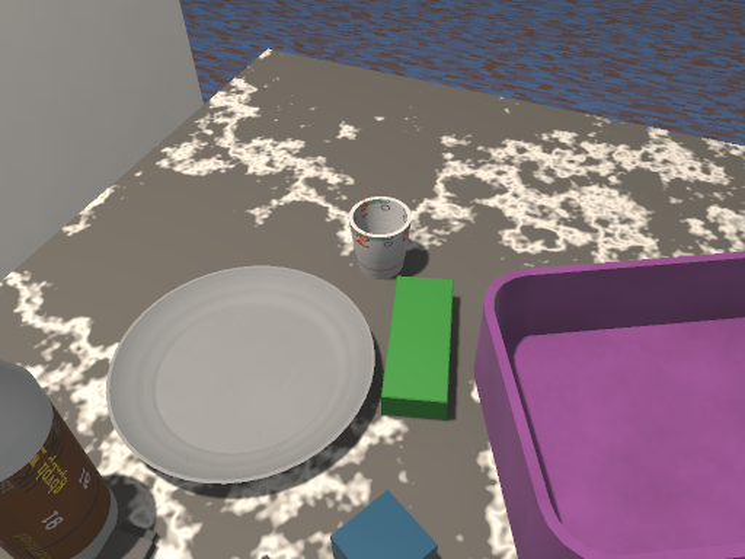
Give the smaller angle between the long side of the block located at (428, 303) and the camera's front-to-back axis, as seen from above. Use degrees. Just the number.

8

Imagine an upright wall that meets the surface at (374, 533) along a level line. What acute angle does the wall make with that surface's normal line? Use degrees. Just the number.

0

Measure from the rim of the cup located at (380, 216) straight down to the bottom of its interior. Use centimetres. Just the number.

5

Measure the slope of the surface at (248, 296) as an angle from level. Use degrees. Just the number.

26

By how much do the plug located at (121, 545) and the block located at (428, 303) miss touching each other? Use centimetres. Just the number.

17

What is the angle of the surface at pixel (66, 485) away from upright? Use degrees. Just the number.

0

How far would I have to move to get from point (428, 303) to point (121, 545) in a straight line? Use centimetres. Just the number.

27

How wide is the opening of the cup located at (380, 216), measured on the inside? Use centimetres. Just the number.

5

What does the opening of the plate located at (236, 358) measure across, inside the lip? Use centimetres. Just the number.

19

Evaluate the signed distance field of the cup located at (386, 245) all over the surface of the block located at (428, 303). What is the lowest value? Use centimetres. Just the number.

2

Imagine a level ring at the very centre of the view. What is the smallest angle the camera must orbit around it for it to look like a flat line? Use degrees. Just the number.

46

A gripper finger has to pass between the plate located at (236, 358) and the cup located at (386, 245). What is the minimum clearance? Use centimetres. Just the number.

4

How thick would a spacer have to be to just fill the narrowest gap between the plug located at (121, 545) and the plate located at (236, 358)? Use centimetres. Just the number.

3

